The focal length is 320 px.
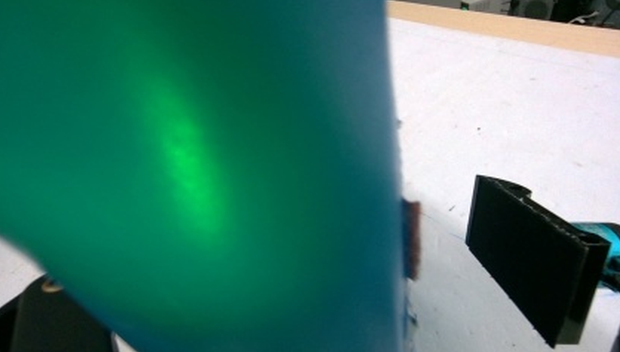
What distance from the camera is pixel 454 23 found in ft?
1.20

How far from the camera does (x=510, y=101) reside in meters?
0.23

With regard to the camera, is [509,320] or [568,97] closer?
[509,320]

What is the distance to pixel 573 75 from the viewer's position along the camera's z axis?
231 millimetres

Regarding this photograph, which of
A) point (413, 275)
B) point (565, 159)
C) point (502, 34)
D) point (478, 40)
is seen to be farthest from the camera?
point (502, 34)

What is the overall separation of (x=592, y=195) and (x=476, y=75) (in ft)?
0.43

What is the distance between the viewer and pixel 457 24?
0.36 metres

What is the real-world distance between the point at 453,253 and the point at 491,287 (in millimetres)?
21

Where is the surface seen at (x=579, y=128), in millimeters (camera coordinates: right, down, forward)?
(163, -29, 195)

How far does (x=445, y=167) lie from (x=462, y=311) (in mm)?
88

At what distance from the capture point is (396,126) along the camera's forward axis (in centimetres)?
23.2

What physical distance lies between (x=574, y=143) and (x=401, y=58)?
0.529 ft

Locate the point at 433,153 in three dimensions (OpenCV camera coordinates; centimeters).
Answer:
(7.9, -1.4, 20.5)

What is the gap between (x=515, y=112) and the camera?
21.6 cm

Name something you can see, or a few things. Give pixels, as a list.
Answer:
- bottle (189,176)

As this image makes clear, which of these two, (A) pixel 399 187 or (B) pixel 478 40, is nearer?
(A) pixel 399 187

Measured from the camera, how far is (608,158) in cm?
17.5

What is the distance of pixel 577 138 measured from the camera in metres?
0.19
